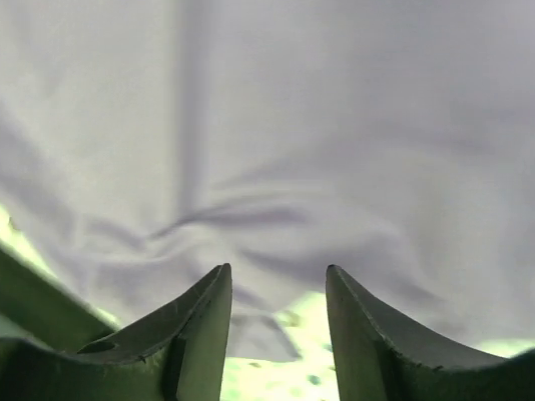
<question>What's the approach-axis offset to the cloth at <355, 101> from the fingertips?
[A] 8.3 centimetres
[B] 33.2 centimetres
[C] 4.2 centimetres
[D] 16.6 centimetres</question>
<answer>A</answer>
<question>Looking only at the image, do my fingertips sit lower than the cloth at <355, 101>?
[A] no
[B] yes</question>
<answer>B</answer>
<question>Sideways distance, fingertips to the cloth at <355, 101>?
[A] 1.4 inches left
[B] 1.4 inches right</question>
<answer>B</answer>
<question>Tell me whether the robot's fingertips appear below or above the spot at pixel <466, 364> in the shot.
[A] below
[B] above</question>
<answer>B</answer>
